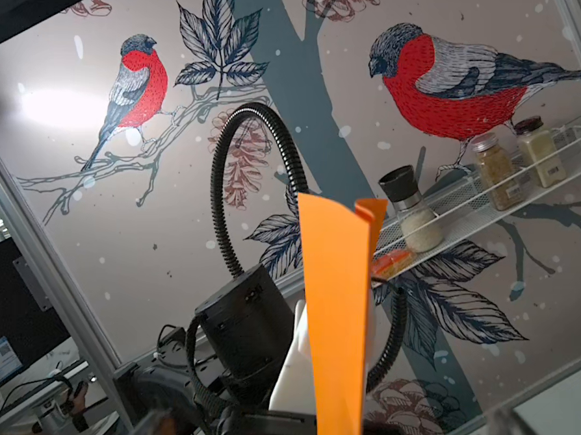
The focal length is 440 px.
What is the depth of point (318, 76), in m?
0.787
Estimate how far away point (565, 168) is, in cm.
72.9
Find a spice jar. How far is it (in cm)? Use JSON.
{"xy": [495, 164], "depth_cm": 71.2}
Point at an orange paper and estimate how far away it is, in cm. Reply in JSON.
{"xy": [331, 316], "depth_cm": 14.7}
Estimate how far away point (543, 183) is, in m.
0.719
